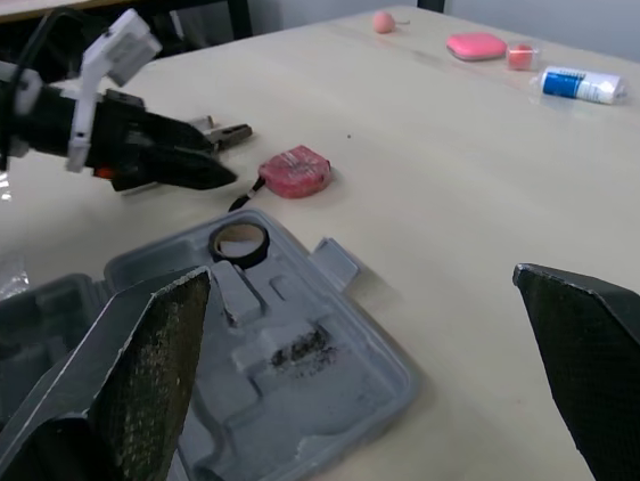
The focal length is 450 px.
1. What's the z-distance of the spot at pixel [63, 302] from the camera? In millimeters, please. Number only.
278
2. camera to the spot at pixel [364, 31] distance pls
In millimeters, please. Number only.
786
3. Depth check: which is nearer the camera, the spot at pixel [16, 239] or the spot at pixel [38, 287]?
spot at pixel [38, 287]
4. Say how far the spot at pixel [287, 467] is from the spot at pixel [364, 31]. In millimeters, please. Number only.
762
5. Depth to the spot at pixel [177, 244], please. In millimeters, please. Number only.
324
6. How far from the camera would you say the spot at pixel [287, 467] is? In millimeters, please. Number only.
190
